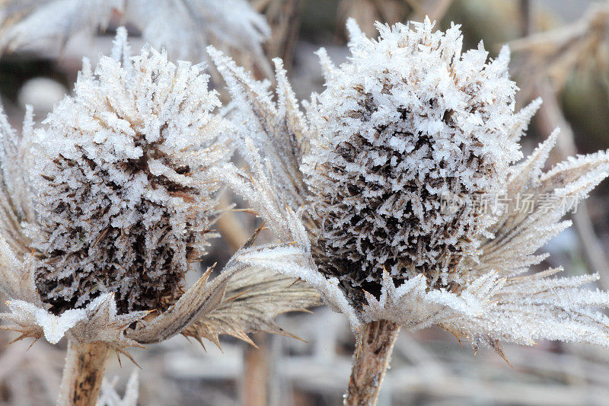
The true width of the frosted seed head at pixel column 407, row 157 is 2 cm.
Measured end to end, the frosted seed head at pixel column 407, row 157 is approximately 3 cm.
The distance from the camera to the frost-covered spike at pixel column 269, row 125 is 10 cm.
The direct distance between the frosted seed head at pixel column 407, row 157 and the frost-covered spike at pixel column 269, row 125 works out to 2 cm.
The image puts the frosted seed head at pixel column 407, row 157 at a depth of 9 cm.
